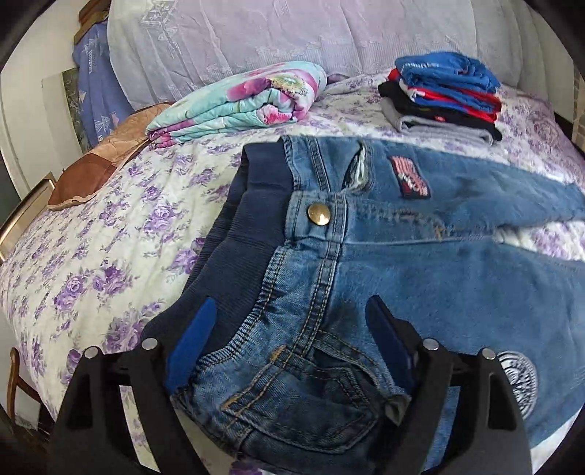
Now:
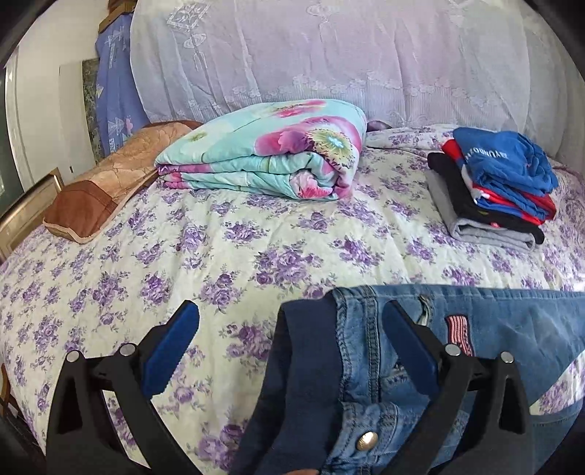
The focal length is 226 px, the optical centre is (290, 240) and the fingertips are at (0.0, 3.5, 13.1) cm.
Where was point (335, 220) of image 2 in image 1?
[293, 128]
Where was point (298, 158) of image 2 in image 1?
[261, 95]
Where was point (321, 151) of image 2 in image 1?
[277, 85]
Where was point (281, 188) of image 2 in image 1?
[251, 120]
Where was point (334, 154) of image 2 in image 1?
[287, 86]
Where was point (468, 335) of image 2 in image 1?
[416, 171]
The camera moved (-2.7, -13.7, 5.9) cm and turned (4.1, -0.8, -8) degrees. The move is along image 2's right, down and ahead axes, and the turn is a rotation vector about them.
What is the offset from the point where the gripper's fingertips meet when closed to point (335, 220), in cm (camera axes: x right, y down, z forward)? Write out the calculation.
In image 1: (293, 128)
Lens distortion: too large to triangulate
Depth ~ 31.1 cm
Right of the camera = (x - centre x) * depth / focal length = (335 - 290) * 31.1 / 226 = 6.2 cm
Down from the camera = (y - centre y) * depth / focal length = (220 - 240) * 31.1 / 226 = -2.8 cm
Offset = (right, down, depth) - fingertips = (6.2, -2.8, 31.1) - (0.0, 3.5, 13.1) = (6.2, -6.3, 18.0) cm
If I closed now, would that point be between the fingertips? no
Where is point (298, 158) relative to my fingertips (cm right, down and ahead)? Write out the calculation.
In image 1: (261, 95)
Lens distortion: too large to triangulate
Depth ~ 34.0 cm
Right of the camera ~ 1.3 cm
Down from the camera ~ -12.9 cm
Offset = (right, down, depth) - fingertips = (1.3, -12.9, 34.0) - (0.0, 3.5, 13.1) = (1.3, -16.4, 20.9) cm
If I closed now, would that point be between the fingertips? no
